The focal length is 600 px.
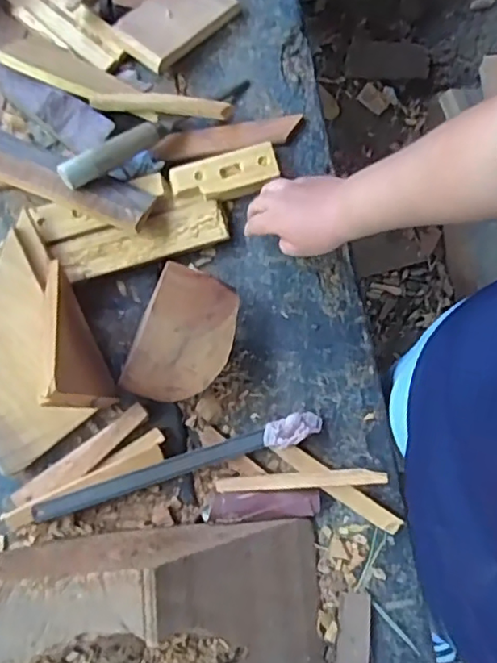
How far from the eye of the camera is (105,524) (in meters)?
0.663

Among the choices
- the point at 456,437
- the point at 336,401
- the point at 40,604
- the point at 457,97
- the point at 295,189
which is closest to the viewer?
the point at 456,437

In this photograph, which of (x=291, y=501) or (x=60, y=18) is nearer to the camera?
(x=291, y=501)

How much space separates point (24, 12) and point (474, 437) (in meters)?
0.698

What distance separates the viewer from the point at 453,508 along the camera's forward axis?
341mm

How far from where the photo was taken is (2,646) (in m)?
0.508

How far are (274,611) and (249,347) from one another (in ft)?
0.880

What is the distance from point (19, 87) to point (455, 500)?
616 millimetres

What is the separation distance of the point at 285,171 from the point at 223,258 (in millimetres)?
124

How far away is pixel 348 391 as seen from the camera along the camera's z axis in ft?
2.185

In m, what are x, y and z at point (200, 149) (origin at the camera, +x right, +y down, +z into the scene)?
(-0.055, -0.212, 0.690)

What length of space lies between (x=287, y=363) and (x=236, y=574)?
0.224 metres

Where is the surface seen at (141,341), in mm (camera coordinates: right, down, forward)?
(-104, 9, 593)

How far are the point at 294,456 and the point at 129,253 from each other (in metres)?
0.286

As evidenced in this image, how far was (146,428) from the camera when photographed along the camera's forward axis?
2.193 feet

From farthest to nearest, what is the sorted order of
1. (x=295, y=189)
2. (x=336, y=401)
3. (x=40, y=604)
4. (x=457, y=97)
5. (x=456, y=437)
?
1. (x=457, y=97)
2. (x=336, y=401)
3. (x=295, y=189)
4. (x=40, y=604)
5. (x=456, y=437)

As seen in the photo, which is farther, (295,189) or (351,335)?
(351,335)

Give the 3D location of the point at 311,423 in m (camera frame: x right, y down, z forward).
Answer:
(0.068, 0.097, 0.643)

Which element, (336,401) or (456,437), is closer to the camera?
(456,437)

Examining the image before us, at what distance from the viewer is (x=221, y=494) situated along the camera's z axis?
651 millimetres

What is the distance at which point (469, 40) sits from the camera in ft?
4.301

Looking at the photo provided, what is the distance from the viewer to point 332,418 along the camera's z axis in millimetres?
669

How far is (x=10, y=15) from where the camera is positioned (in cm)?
72.0
